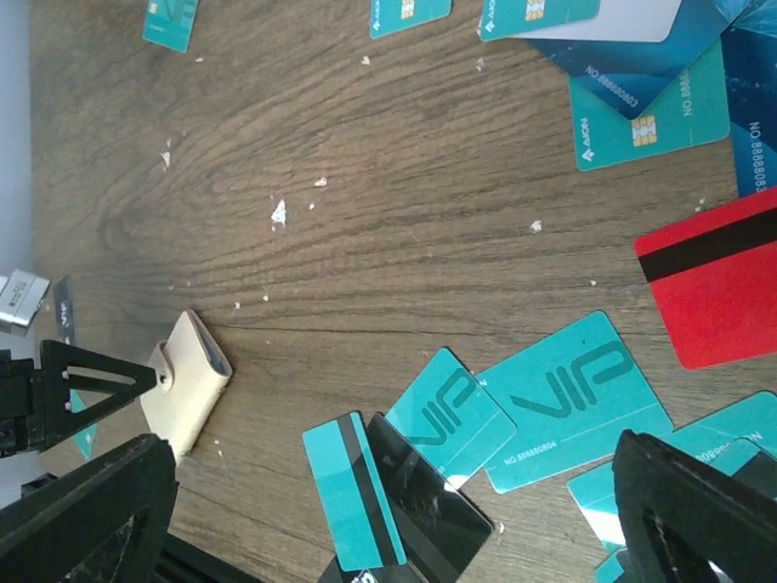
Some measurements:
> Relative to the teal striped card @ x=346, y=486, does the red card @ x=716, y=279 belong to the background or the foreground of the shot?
the foreground
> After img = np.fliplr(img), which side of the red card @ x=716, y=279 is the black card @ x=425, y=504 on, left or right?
right
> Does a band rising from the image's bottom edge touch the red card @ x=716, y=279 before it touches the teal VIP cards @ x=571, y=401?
no
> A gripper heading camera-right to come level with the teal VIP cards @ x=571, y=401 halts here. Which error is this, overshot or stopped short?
stopped short
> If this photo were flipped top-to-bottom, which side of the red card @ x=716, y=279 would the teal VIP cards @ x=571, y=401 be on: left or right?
left
